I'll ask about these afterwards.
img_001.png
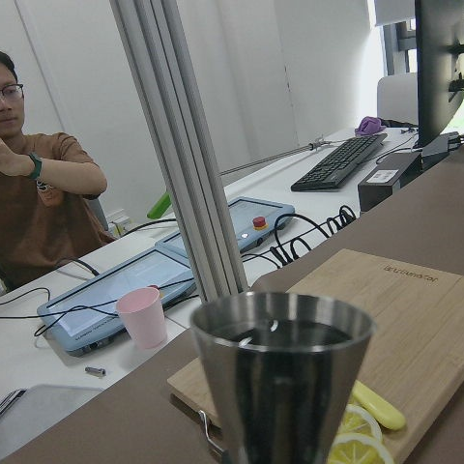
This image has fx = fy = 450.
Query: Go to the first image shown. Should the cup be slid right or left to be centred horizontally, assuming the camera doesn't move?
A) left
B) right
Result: B
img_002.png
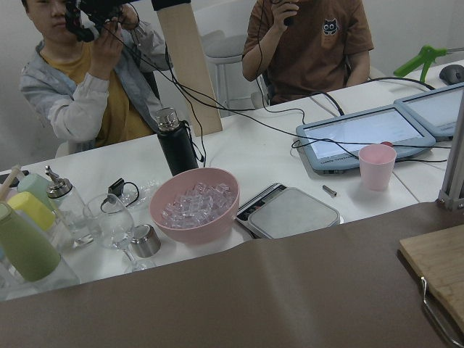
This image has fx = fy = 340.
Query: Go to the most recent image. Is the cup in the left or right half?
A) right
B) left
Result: A
